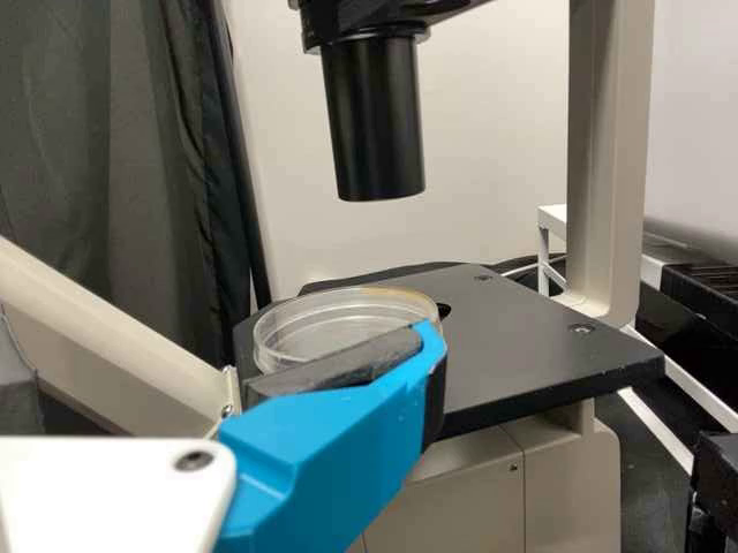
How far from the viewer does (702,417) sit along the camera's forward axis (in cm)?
49.6

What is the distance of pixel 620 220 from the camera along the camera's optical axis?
0.299 m

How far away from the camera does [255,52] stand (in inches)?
33.22

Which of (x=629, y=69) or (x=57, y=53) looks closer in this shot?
(x=629, y=69)

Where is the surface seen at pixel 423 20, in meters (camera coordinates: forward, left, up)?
(0.212, -0.024, 0.103)

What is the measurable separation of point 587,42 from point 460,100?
62.4 centimetres

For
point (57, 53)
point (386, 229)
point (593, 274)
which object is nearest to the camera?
point (593, 274)

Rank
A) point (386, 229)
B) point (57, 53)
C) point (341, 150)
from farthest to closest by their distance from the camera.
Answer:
point (386, 229) → point (57, 53) → point (341, 150)

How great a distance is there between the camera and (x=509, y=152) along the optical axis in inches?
35.96

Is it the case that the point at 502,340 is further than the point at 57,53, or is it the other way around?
the point at 57,53

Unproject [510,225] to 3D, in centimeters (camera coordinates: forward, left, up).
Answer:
(95.2, -26.5, 8.7)

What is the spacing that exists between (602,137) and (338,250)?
68.3cm

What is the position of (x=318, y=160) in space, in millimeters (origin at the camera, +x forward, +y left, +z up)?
(899, 81, 194)

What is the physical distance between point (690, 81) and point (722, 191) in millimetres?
84

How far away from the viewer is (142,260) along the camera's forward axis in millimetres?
846

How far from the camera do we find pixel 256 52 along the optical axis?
33.23 inches

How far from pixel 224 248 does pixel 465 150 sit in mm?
446

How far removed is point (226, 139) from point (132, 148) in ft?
0.459

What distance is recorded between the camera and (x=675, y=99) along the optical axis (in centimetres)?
39.3

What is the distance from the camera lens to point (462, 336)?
0.274m

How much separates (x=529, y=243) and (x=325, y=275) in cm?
38.3

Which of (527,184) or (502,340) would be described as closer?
(502,340)

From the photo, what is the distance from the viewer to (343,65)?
8.94 inches
